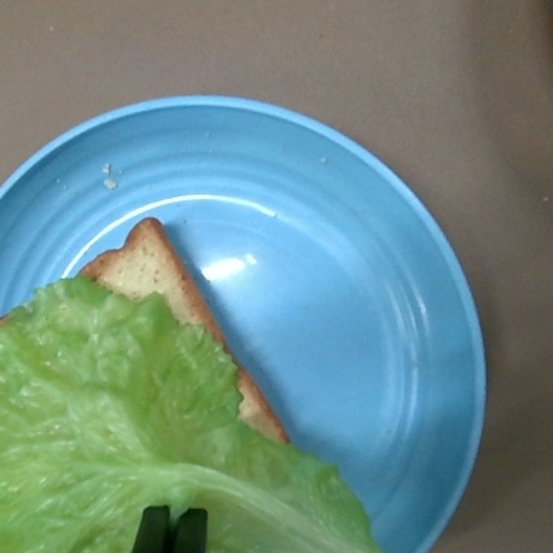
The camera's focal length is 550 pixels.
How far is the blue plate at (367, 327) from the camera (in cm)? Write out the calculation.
Actual size ≈ 18.1 cm
Opposite edges: (8, 179), (485, 401)
Size in pixels = sqrt((485 - 8)^2 + (401 - 179)^2) = 526 px
Distance = focal length * actual size / size in pixels = 550 * 18.1 / 526 = 18.9 cm
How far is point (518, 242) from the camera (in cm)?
19.5
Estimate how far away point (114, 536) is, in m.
0.15
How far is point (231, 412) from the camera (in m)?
0.18
